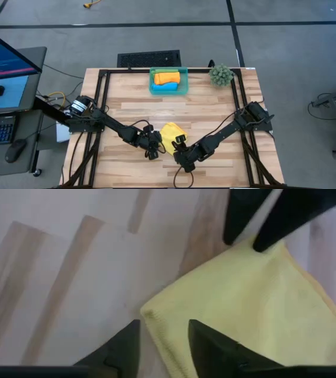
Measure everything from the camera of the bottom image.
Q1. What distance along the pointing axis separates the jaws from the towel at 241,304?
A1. Approximately 57 millimetres.

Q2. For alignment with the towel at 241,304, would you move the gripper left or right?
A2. Right.

